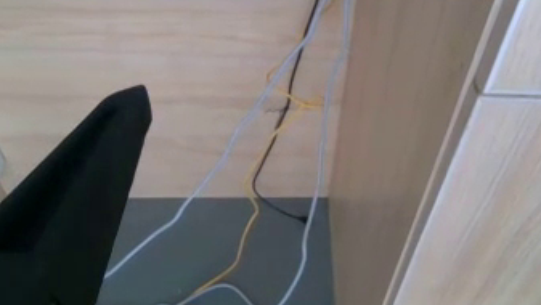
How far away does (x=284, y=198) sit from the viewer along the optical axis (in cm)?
124.4

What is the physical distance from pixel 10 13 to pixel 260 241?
65.4 centimetres

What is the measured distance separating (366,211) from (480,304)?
19.9cm

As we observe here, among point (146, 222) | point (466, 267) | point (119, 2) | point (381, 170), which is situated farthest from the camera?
point (146, 222)

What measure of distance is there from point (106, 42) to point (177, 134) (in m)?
0.243

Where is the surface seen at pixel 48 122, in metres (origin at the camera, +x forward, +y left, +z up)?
(1.094, 0.434, 0.058)

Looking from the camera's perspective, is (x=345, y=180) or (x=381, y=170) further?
(x=345, y=180)

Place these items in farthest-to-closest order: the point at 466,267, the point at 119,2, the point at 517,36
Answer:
the point at 119,2, the point at 466,267, the point at 517,36

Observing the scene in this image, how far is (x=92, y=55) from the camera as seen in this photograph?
0.957 meters

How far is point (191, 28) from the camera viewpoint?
901 millimetres

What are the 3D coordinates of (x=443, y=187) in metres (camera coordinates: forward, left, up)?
(0.438, -0.147, -0.030)

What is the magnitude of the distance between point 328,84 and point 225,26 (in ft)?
0.712

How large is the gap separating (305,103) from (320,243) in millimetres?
338

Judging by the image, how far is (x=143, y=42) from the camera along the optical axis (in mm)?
928

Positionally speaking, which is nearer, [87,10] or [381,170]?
[381,170]

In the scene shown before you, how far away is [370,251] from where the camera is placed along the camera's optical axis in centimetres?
72.2

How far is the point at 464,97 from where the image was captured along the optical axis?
38.3 cm

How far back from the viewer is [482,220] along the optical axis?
473 millimetres

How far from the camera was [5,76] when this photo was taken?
1.005 m

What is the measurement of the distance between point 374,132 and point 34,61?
0.639m

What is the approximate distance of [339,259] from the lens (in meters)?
1.018

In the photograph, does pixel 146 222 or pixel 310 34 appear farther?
pixel 146 222

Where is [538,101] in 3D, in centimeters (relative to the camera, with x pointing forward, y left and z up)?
(37.0, -19.6, 3.6)
